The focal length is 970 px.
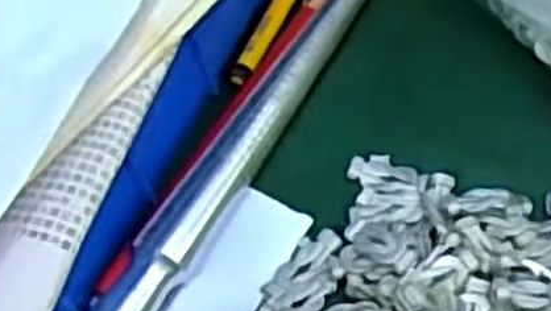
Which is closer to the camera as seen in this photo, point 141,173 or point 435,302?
point 435,302

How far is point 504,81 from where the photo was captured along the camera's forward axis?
0.417 meters

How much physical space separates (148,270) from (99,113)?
0.265 feet

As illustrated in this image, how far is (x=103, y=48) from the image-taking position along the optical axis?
0.303m

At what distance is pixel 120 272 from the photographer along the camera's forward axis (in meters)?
0.372

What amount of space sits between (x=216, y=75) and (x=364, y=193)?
82 millimetres

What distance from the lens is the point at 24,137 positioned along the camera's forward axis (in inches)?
11.34

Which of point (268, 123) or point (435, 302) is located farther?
point (268, 123)

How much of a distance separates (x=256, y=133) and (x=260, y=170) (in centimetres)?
1.7

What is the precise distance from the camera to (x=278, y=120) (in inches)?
15.65

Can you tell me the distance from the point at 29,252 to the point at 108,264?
99 millimetres

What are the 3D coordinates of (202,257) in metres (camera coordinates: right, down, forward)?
(-0.028, 0.039, 0.374)

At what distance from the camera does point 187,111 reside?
1.312 ft

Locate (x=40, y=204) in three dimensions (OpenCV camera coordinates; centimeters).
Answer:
(-6.5, 1.4, 28.2)

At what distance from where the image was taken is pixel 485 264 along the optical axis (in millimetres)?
343

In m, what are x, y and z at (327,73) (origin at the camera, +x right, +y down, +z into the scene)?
(0.023, -0.035, 0.420)

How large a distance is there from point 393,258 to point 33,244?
132 millimetres

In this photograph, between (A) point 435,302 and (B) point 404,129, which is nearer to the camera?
(A) point 435,302

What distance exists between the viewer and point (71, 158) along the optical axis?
0.293 m

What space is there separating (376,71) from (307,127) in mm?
43

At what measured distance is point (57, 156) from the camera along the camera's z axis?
0.291 m
